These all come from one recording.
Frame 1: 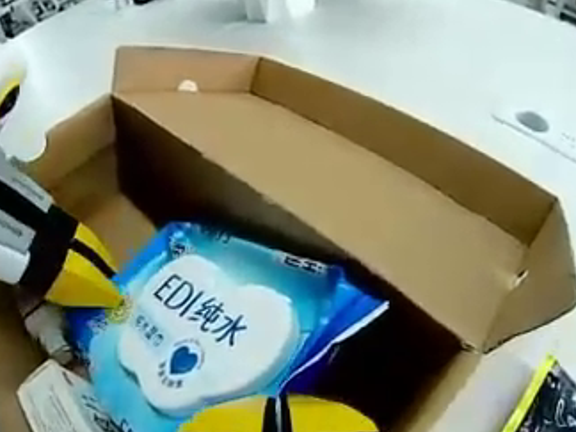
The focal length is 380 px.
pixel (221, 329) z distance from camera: 6.0 in
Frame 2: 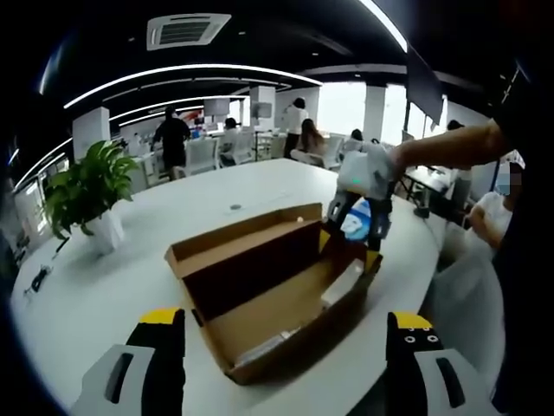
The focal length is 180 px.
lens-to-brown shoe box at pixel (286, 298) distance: 12.4 in
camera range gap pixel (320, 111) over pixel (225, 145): 78.9 in
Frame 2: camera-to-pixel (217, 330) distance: 9.7 in
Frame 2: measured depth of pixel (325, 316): 8.4 in
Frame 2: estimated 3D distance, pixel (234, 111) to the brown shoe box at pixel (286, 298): 284.5 in
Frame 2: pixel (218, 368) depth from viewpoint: 7.6 in
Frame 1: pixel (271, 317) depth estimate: 5.8 in
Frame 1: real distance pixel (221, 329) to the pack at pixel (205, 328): 0.4 in
